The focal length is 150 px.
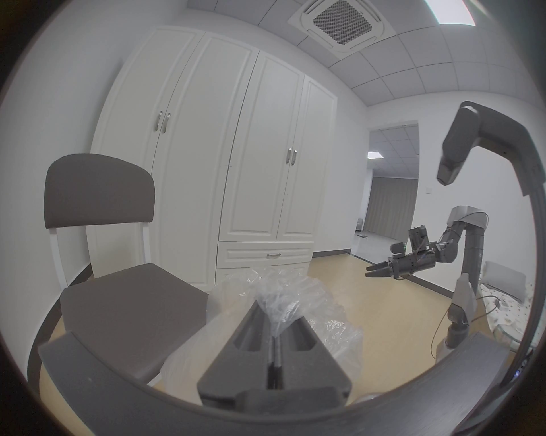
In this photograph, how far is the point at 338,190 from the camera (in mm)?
2066

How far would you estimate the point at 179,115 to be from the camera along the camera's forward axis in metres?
0.588

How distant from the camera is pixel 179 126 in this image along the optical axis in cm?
60.3

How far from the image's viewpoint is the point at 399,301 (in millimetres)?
1068

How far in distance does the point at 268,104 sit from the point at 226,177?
1.818ft

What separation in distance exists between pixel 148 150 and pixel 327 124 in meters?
1.267

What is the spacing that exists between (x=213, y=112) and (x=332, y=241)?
7.365 ft

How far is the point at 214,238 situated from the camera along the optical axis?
2.710 ft

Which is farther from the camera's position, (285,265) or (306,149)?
(285,265)

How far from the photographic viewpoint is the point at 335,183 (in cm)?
201.1

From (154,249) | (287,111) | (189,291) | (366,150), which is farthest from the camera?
(366,150)

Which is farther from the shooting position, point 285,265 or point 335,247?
point 335,247

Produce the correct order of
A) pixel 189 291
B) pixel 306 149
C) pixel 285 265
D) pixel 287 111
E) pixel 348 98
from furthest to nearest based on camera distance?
pixel 348 98, pixel 285 265, pixel 306 149, pixel 287 111, pixel 189 291

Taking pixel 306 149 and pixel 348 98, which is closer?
pixel 306 149

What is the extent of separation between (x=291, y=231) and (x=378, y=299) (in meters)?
1.130

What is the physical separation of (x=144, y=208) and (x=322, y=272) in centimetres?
174.2

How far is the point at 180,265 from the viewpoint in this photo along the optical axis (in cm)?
75.7

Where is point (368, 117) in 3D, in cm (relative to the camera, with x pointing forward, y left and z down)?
(217.2, -183.8, -194.4)

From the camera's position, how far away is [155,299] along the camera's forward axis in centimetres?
29.6

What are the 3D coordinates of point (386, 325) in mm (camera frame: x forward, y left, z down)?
(773, -848, 802)

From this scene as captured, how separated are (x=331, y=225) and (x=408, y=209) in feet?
14.994

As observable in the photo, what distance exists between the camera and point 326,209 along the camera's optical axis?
1.999 meters

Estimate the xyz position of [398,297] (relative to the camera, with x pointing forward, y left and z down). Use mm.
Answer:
(1137, -1331, 831)
